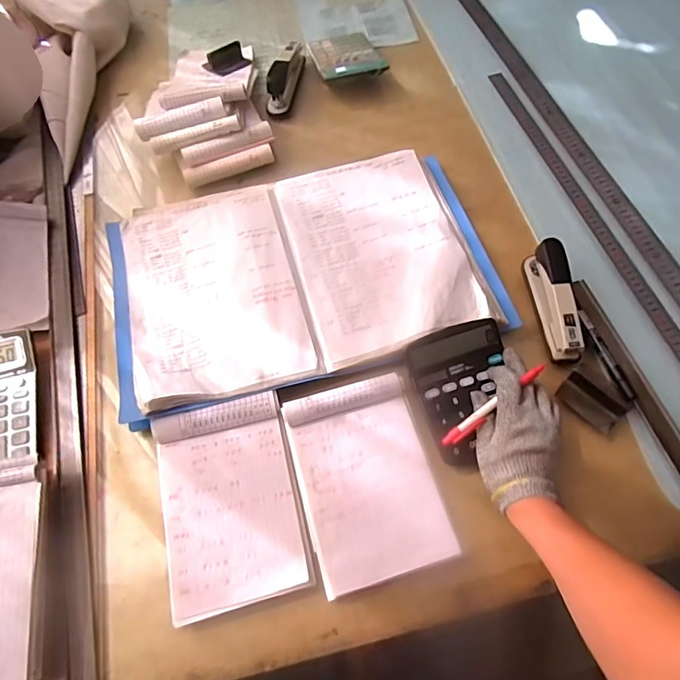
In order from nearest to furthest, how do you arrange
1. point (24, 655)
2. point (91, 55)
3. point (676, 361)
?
point (24, 655) < point (676, 361) < point (91, 55)

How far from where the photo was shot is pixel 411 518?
496mm

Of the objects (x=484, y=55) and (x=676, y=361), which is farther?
(x=484, y=55)

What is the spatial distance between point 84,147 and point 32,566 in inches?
24.98

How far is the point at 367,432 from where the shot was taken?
53.3 centimetres

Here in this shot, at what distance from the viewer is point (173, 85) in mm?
808

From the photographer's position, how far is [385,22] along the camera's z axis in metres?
0.89

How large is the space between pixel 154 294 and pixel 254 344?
0.512 ft

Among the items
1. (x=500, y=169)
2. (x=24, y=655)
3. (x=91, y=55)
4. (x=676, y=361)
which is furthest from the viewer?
(x=91, y=55)

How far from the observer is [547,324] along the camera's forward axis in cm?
58.6

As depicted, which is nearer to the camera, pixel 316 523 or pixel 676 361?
pixel 316 523

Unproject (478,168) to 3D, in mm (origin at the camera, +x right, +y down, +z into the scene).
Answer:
(210, -261, 729)

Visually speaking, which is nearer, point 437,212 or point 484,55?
point 437,212

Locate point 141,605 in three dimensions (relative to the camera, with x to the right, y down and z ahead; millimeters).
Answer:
(-196, 263, 474)

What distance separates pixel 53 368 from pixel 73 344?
4.0 centimetres

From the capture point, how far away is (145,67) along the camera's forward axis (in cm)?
88.8

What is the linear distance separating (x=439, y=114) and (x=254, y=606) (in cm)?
74.9

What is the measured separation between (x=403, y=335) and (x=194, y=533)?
1.026ft

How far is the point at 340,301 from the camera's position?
1.973 ft

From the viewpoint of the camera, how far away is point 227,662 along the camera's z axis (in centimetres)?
45.6

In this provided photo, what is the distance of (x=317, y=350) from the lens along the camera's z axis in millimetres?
571

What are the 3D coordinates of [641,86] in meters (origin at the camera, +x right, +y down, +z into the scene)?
(0.502, -0.423, 0.798)

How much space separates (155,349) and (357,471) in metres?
0.28
